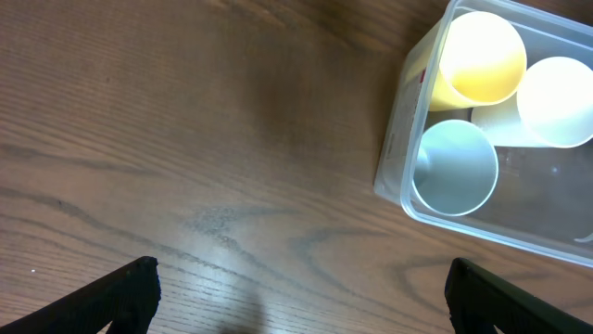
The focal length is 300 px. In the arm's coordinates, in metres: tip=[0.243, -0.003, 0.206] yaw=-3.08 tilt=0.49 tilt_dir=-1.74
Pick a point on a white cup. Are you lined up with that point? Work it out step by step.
White cup: at (542, 119)
Where the gripper would land: (271, 205)
Offset right in the image ≈ 0.222 m
Offset up in the image ≈ 0.078 m
Image right, in the arm's axes = (cos(yaw), sin(yaw)) = (cos(-3.08), sin(-3.08)) = (-0.998, -0.062)
Image up, in the arm's axes = (-sin(yaw), cos(yaw)) = (0.062, -0.998)
Move = offset right × image right + offset up × image up = 0.222 × (-0.998, -0.062) + 0.078 × (0.062, -0.998) = (-0.217, -0.092) m
New position = tip + move = (0.243, -0.003) + (-0.217, -0.092) = (0.026, -0.095) m
Distance to move = √((-0.217)² + (-0.092)²) = 0.236 m
Lined up (within 0.02 m)? 0.236 ≥ 0.02, so no
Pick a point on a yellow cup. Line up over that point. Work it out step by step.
Yellow cup: at (483, 66)
Where the gripper would land: (271, 205)
Offset right in the image ≈ 0.185 m
Offset up in the image ≈ 0.130 m
Image right, in the arm's axes = (cos(yaw), sin(yaw)) = (cos(-3.08), sin(-3.08)) = (-0.998, -0.062)
Image up, in the arm's axes = (-sin(yaw), cos(yaw)) = (0.062, -0.998)
Move = offset right × image right + offset up × image up = 0.185 × (-0.998, -0.062) + 0.130 × (0.062, -0.998) = (-0.177, -0.141) m
New position = tip + move = (0.243, -0.003) + (-0.177, -0.141) = (0.066, -0.144) m
Distance to move = √((-0.177)² + (-0.141)²) = 0.226 m
Lined up to begin with (within 0.02 m)? 0.226 ≥ 0.02, so no
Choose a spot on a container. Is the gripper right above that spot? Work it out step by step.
Container: at (534, 217)
Where the gripper would land: (271, 205)
Offset right in the image ≈ 0.299 m
Offset up in the image ≈ -0.016 m
Image right, in the arm's axes = (cos(yaw), sin(yaw)) = (cos(-3.08), sin(-3.08)) = (-0.998, -0.062)
Image up, in the arm's axes = (-sin(yaw), cos(yaw)) = (0.062, -0.998)
Move = offset right × image right + offset up × image up = 0.299 × (-0.998, -0.062) + (-0.016) × (0.062, -0.998) = (-0.299, -0.003) m
New position = tip + move = (0.243, -0.003) + (-0.299, -0.003) = (-0.056, -0.006) m
Distance to move = √((-0.299)² + (-0.003)²) = 0.299 m
Lined up (within 0.02 m)? 0.299 ≥ 0.02, so no
